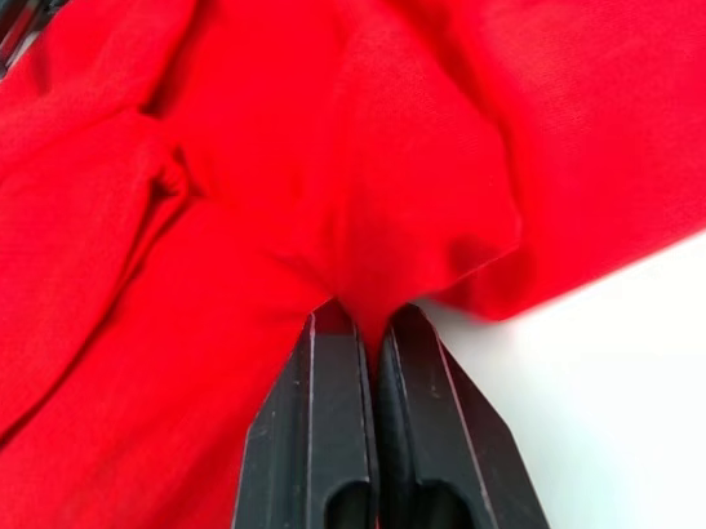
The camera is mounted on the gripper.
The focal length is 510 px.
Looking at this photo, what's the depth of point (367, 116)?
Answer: 8.7 cm
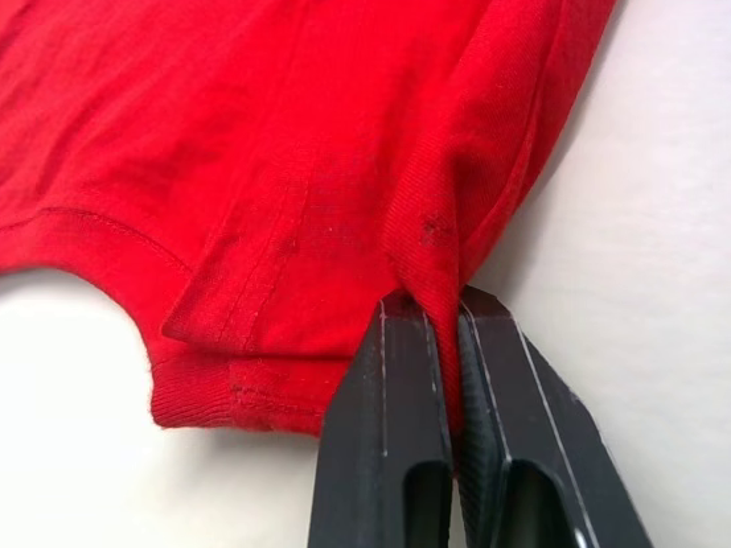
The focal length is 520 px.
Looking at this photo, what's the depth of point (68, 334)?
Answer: 17.3 cm
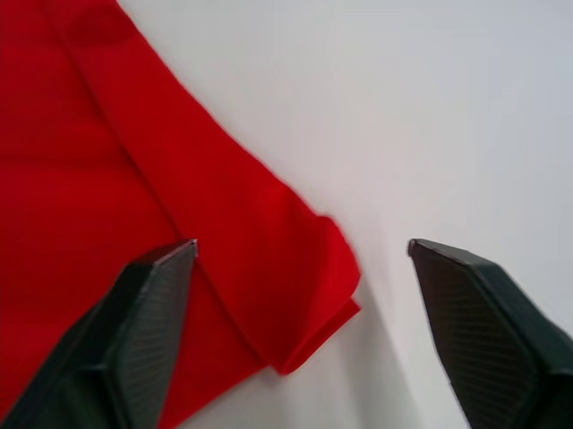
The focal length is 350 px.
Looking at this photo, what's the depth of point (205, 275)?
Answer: 11.0 cm
